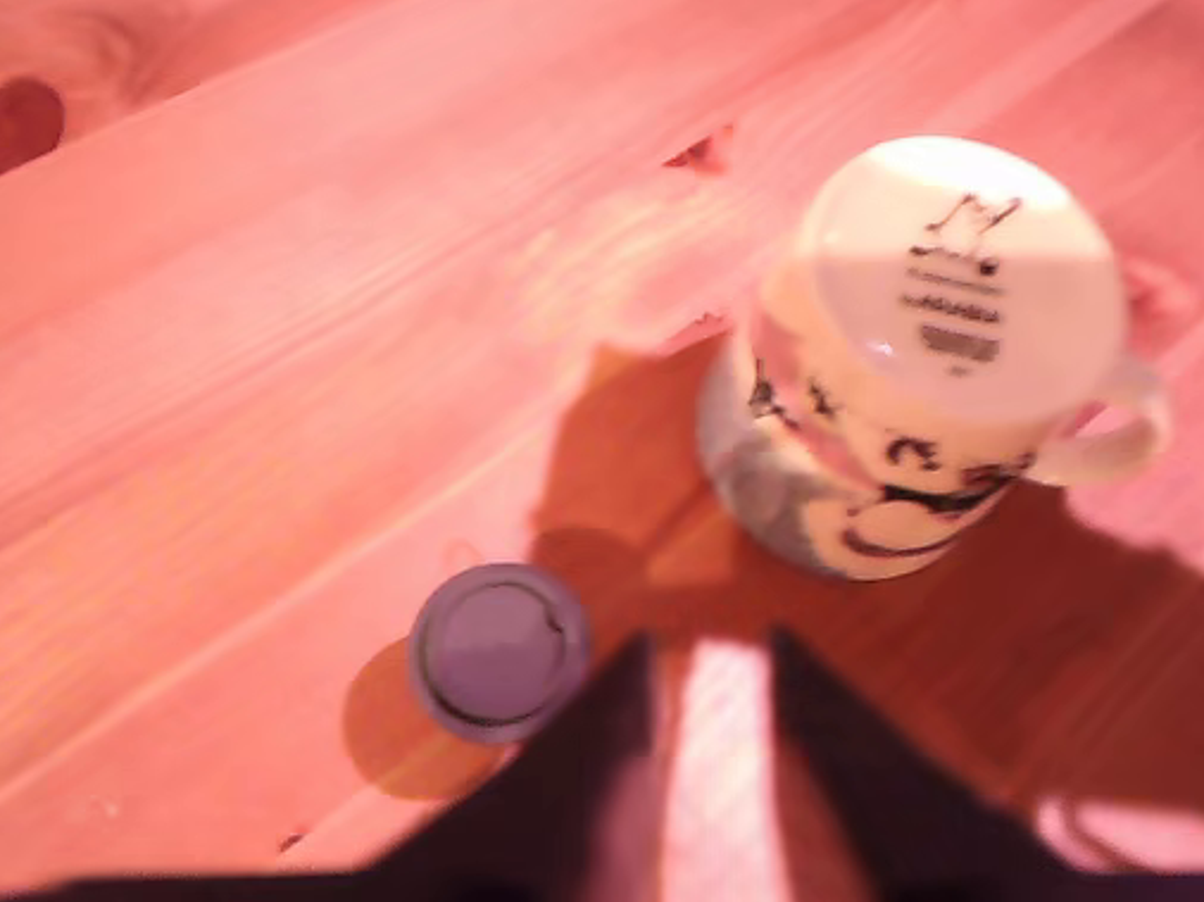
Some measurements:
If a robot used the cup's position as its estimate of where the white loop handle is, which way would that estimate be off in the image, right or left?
Left.
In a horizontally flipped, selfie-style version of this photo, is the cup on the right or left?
Left.
